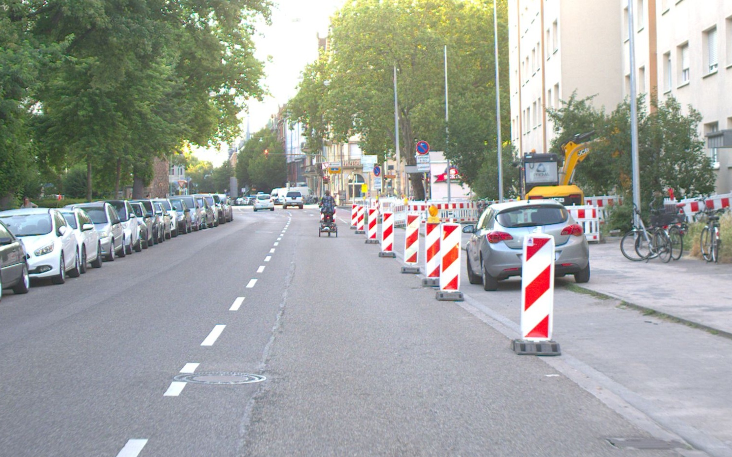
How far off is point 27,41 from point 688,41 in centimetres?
2186

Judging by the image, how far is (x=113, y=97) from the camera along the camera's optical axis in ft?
236

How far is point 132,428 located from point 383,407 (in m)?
2.10

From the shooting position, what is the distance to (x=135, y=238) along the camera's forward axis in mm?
44185

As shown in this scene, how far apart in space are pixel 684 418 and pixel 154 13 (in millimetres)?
44291

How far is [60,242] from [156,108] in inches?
1698

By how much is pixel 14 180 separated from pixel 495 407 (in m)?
44.4

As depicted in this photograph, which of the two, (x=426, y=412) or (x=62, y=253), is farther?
(x=62, y=253)

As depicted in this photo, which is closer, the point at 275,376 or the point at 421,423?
the point at 421,423

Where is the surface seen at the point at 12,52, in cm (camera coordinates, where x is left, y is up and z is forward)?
(1057, 525, 4975)

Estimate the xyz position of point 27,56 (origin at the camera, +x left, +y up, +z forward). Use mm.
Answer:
(9515, 4802, 46698)

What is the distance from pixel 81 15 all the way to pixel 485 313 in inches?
1437

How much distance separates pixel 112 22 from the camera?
52.7 m

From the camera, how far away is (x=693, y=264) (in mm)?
32545

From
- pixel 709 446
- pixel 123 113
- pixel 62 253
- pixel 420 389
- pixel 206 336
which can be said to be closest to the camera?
pixel 709 446

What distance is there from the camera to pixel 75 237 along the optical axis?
3203 centimetres

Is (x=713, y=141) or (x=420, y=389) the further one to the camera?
(x=713, y=141)

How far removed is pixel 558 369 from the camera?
599 inches

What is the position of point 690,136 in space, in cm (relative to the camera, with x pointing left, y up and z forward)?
(-920, 260, 4749)

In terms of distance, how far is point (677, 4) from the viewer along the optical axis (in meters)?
58.4

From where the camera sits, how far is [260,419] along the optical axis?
455 inches

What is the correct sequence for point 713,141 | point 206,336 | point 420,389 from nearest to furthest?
point 420,389
point 206,336
point 713,141

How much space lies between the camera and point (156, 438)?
417 inches
